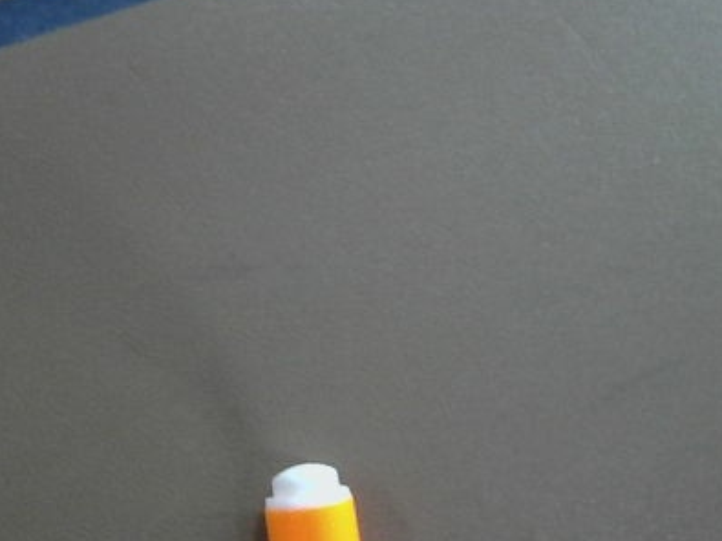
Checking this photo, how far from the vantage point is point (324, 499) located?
0.152 m

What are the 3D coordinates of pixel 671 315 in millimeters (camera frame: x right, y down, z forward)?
(65, 9, 185)

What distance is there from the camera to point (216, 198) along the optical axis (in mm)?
168

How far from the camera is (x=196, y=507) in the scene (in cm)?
15.7

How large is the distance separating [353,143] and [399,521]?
0.076 meters

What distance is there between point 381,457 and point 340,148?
0.062 meters

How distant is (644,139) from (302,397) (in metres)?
0.094

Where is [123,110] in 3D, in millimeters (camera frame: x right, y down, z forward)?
(-48, -32, 167)

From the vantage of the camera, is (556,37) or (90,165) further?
(556,37)

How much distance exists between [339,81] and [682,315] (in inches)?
3.43

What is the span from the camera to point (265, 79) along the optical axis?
17.5cm

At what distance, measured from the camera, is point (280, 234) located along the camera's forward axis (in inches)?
6.68

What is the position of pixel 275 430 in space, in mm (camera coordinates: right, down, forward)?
(-16, 31, 163)

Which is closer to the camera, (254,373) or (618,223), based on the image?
(254,373)

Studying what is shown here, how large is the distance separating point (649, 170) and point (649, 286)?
1.00 inches

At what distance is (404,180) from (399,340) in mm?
33

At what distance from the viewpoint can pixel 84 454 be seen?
0.507 ft

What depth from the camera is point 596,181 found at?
0.613 ft

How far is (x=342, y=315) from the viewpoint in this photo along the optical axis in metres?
0.170

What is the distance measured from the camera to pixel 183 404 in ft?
0.525
